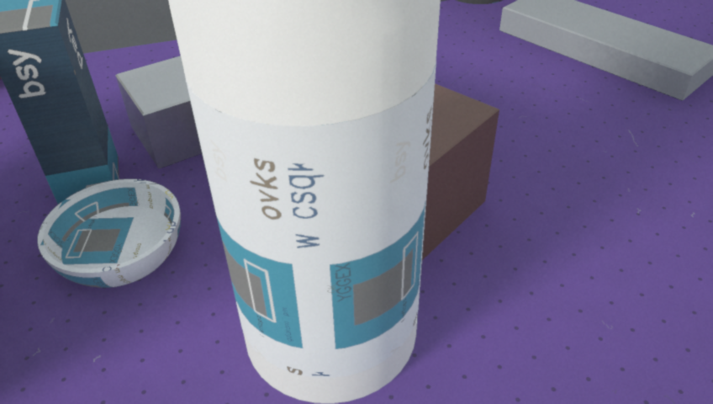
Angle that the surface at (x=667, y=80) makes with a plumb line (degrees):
0
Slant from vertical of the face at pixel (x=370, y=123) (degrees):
0
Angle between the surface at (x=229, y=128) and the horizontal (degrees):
90
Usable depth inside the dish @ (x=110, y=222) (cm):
1.1
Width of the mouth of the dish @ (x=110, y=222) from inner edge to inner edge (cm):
5.1
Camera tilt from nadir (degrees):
49
